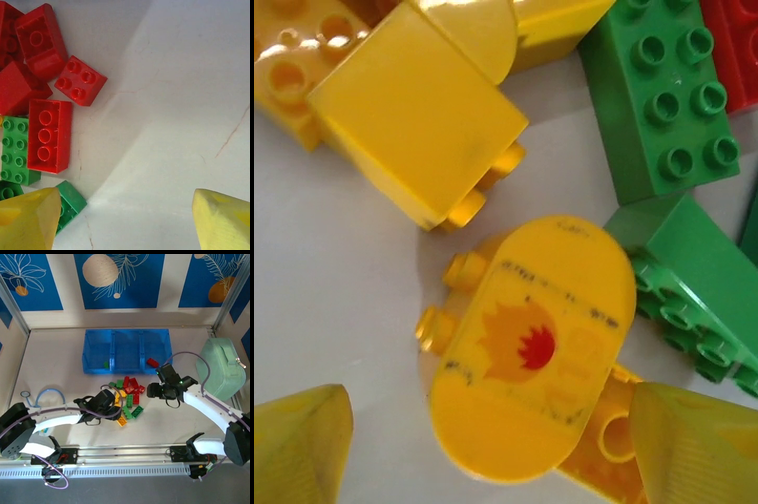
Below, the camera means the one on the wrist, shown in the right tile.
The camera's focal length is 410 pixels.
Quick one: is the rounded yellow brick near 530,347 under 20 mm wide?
No
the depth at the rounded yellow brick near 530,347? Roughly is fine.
94 mm
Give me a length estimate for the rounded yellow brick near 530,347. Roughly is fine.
60 mm
